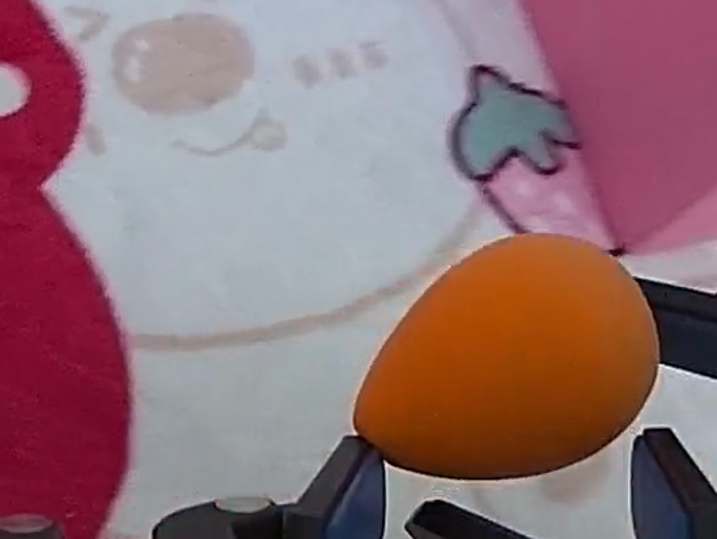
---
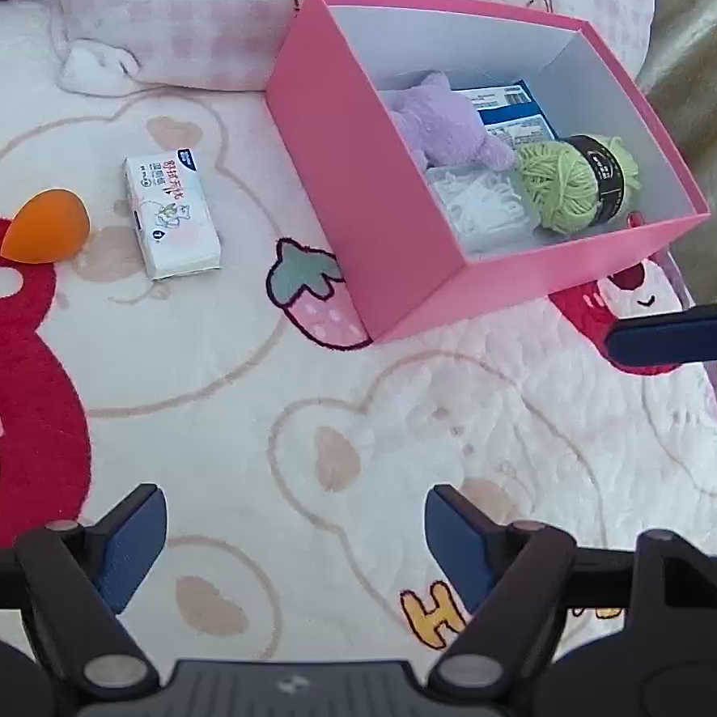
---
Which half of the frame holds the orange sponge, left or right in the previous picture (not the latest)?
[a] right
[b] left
[a]
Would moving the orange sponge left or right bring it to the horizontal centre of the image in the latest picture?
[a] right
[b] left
[a]
